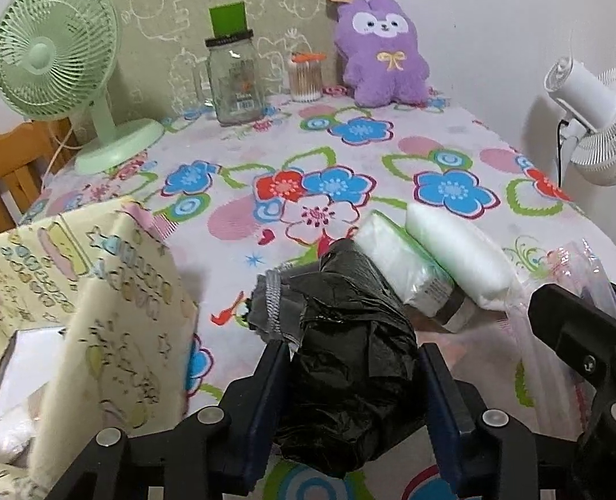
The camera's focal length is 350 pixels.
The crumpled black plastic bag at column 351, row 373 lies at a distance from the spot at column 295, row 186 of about 10 inches.
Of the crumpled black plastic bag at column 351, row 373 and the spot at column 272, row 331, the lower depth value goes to the crumpled black plastic bag at column 351, row 373.
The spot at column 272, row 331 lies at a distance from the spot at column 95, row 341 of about 4 inches.
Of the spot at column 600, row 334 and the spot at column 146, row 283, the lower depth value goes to the spot at column 600, row 334.
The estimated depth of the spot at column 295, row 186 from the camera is 14 inches.
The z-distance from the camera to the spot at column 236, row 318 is 9 inches.
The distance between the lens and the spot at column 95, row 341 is 4 inches.
